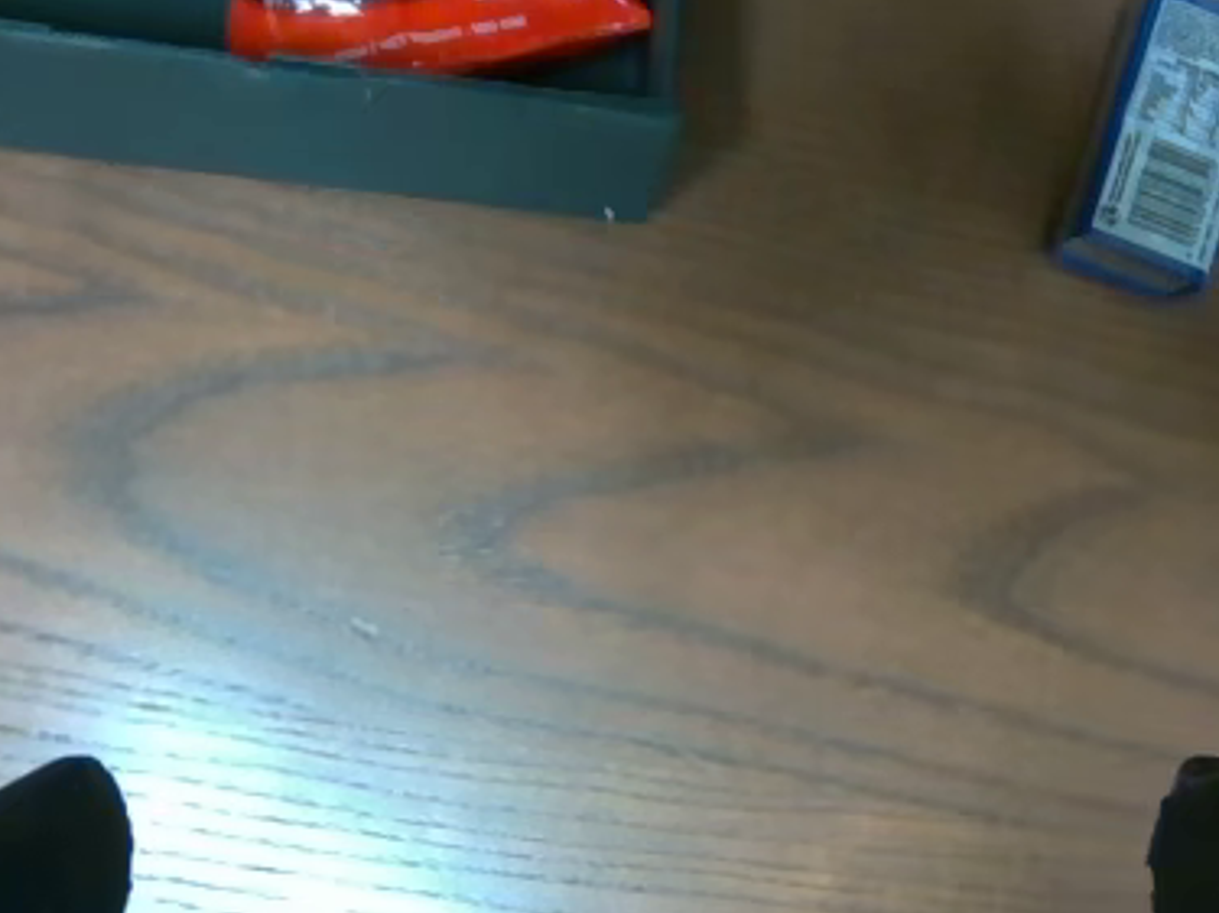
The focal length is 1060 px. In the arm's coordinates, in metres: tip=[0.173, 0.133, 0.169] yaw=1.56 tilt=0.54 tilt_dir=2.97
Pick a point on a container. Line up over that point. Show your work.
Container: at (99, 56)
Spot straight below the gripper: (572, 662)
Offset right in the picture ≈ -0.094 m
Offset up in the picture ≈ 0.121 m
Picture right, in the arm's axes = (cos(yaw), sin(yaw)) = (cos(1.56), sin(1.56)) = (0.011, 1.000)
Picture up, in the arm's axes = (-sin(yaw), cos(yaw)) = (-1.000, 0.011)
Move = offset right × picture right + offset up × picture up = -0.094 × (0.011, 1.000) + 0.121 × (-1.000, 0.011) = (-0.122, -0.093) m
Goal = tip + move = (0.173, 0.133) + (-0.122, -0.093) = (0.051, 0.040) m
Distance to move = √((-0.122)² + (-0.093)²) = 0.153 m
Lined up before moving (within 0.02 m)? 0.153 ≥ 0.02, so no
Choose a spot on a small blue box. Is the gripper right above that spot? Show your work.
Small blue box: at (1175, 134)
Spot straight below the gripper: (572, 662)
Offset right in the picture ≈ 0.157 m
Offset up in the picture ≈ 0.139 m
Picture right, in the arm's axes = (cos(yaw), sin(yaw)) = (cos(1.56), sin(1.56)) = (0.011, 1.000)
Picture up, in the arm's axes = (-sin(yaw), cos(yaw)) = (-1.000, 0.011)
Move = offset right × picture right + offset up × picture up = 0.157 × (0.011, 1.000) + 0.139 × (-1.000, 0.011) = (-0.137, 0.159) m
Goal = tip + move = (0.173, 0.133) + (-0.137, 0.159) = (0.036, 0.292) m
Distance to move = √((-0.137)² + 0.159²) = 0.210 m
Lined up (within 0.02 m)? 0.210 ≥ 0.02, so no
